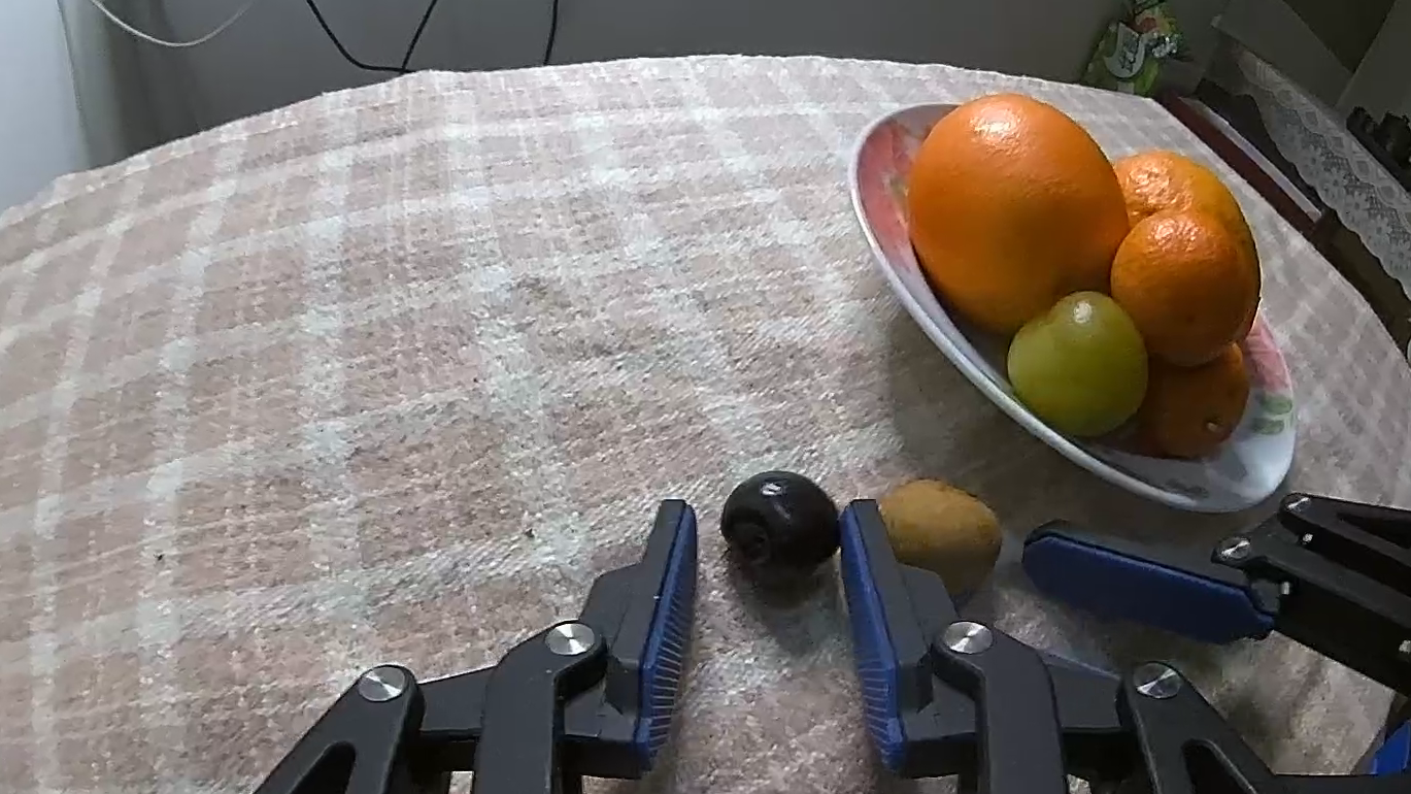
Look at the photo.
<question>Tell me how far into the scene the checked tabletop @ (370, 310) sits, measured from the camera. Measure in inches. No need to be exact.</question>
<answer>Somewhere near 6 in.</answer>
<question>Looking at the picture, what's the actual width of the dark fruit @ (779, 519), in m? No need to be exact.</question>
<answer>Something like 0.02 m.</answer>
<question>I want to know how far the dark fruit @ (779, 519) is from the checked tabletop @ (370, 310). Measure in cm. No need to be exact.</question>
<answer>They're about 12 cm apart.</answer>
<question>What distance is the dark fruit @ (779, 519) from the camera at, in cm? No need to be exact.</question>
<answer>I'd say 12 cm.</answer>
